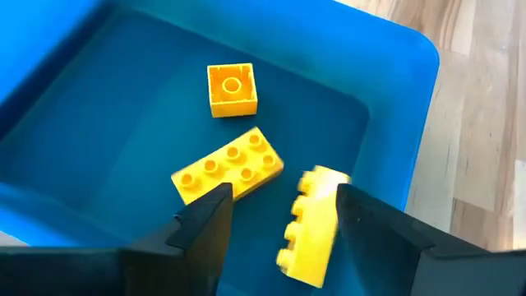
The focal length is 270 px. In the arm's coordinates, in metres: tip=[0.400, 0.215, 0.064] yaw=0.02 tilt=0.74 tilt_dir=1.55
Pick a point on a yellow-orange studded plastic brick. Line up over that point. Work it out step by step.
Yellow-orange studded plastic brick: at (302, 260)
Spot straight below the gripper: (276, 221)
Error right in the image ≈ 0.012 m
Error up in the image ≈ -0.024 m
Image right, in the arm's axes = (cos(yaw), sin(yaw)) = (cos(0.02), sin(0.02)) = (1.000, 0.020)
Image up, in the arm's axes = (-sin(yaw), cos(yaw)) = (-0.020, 1.000)
Move = error right · image right + error up · image up = 0.012 · (1.000, 0.020) + (-0.024) · (-0.020, 1.000) = (0.012, -0.024) m
New position = tip + move = (0.400, 0.215) + (0.012, -0.024) = (0.412, 0.191) m
Length of the move = √(0.012² + (-0.024)²) = 0.027 m
Lined up already (within 0.02 m)? 0.027 ≥ 0.02, so no
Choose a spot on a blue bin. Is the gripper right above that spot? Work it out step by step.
Blue bin: at (108, 123)
Spot straight below the gripper: (276, 221)
Error right in the image ≈ -0.123 m
Error up in the image ≈ 0.069 m
Image right, in the arm's axes = (cos(yaw), sin(yaw)) = (cos(0.02), sin(0.02)) = (1.000, 0.020)
Image up, in the arm's axes = (-sin(yaw), cos(yaw)) = (-0.020, 1.000)
Move = error right · image right + error up · image up = -0.123 · (1.000, 0.020) + 0.069 · (-0.020, 1.000) = (-0.124, 0.067) m
New position = tip + move = (0.400, 0.215) + (-0.124, 0.067) = (0.276, 0.282) m
Length of the move = √((-0.124)² + 0.067²) = 0.141 m
Lined up (within 0.02 m)? 0.141 ≥ 0.02, so no
